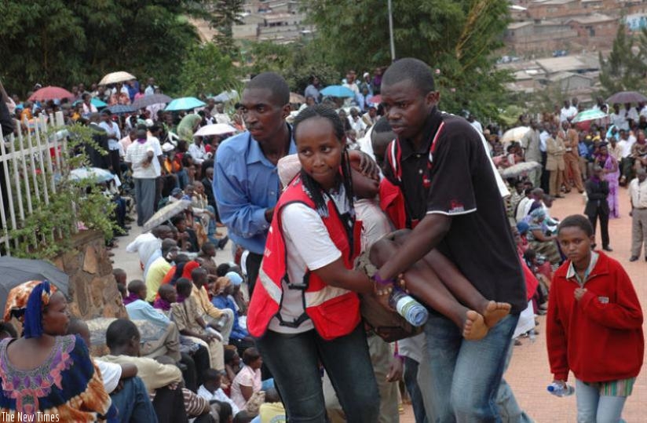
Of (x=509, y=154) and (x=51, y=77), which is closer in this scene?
(x=509, y=154)

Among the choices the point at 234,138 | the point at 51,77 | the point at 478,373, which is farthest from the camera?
the point at 51,77

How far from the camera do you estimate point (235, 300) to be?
11.3 meters

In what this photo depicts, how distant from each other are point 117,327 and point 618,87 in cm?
6291

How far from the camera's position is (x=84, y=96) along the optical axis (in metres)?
20.5

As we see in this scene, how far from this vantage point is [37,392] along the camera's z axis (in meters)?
4.20

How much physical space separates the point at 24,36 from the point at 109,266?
1949 centimetres

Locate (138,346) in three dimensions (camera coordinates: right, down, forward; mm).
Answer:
(-1184, 865, 6230)

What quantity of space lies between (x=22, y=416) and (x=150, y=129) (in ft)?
41.9

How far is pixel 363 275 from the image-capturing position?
409 centimetres

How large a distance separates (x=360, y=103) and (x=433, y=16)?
5991mm

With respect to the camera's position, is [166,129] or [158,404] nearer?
[158,404]

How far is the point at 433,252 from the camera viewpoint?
408 centimetres

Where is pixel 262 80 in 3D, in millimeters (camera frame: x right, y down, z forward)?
(-299, -645, 4785)

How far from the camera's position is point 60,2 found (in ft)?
86.1

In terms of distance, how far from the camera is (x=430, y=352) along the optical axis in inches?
169

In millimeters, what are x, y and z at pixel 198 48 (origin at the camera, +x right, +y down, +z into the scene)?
(-3777, -4926, 29344)

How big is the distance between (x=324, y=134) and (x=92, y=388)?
154 centimetres

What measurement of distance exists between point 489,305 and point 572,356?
7.88 feet

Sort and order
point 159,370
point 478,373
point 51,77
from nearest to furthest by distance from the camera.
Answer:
point 478,373
point 159,370
point 51,77

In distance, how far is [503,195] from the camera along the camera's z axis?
4.25 meters

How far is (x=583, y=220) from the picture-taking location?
600 centimetres

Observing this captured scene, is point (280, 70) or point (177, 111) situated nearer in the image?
point (177, 111)
